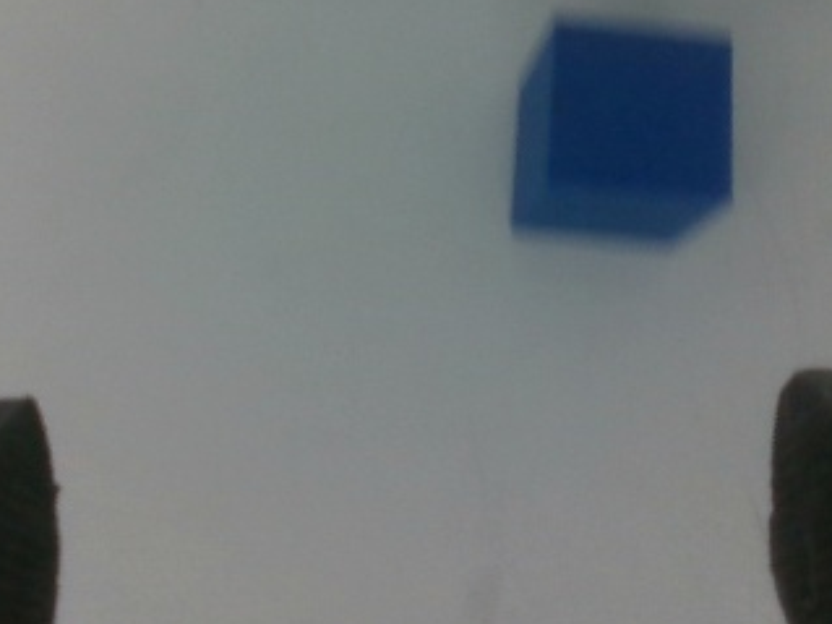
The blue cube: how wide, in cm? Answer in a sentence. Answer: The blue cube is approximately 6.1 cm in width.
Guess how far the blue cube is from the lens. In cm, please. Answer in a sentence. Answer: In this image, the depth of the blue cube is roughly 30.8 cm.
